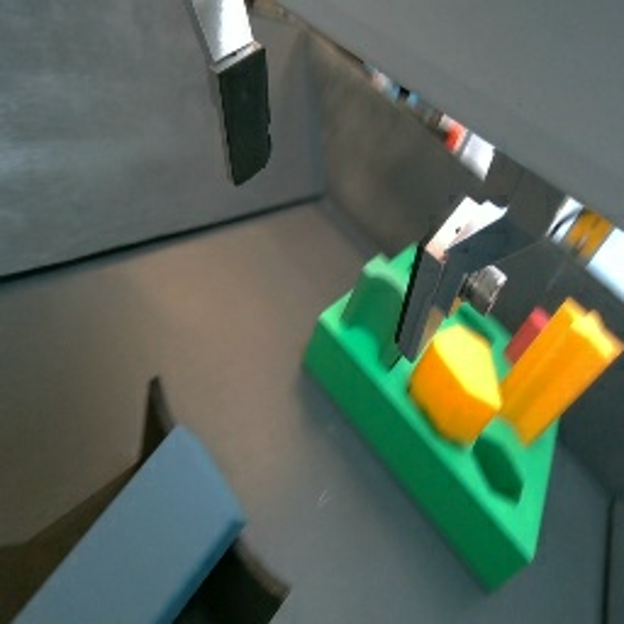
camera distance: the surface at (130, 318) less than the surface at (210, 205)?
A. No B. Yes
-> B. Yes
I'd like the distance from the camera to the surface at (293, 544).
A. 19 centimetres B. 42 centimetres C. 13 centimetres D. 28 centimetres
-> D. 28 centimetres
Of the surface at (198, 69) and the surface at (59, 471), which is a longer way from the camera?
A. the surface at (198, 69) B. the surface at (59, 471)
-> A. the surface at (198, 69)
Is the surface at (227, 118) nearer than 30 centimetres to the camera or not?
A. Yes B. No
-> A. Yes
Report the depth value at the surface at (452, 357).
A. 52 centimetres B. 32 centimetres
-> B. 32 centimetres
